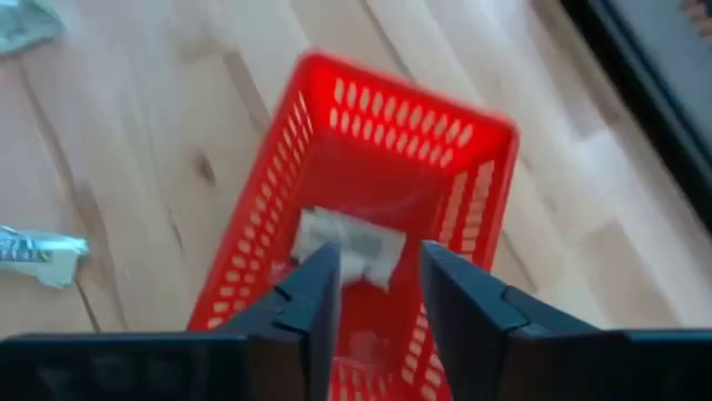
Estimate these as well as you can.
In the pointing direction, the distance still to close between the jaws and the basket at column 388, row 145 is 12 cm.
